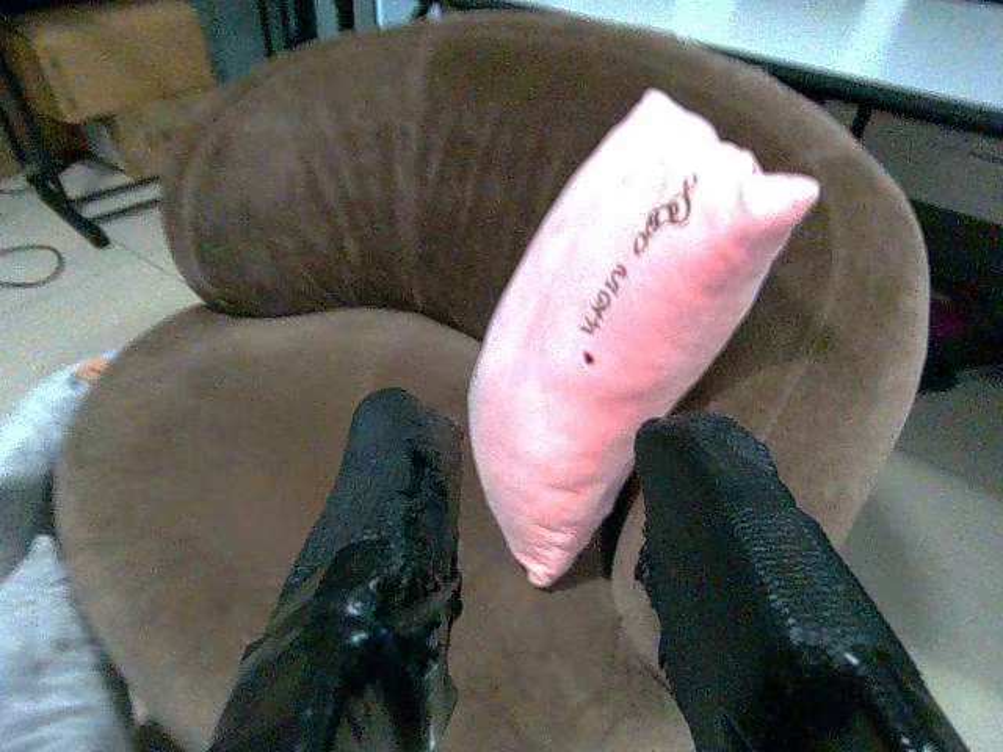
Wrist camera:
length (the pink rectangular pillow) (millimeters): 352
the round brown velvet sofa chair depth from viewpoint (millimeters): 716
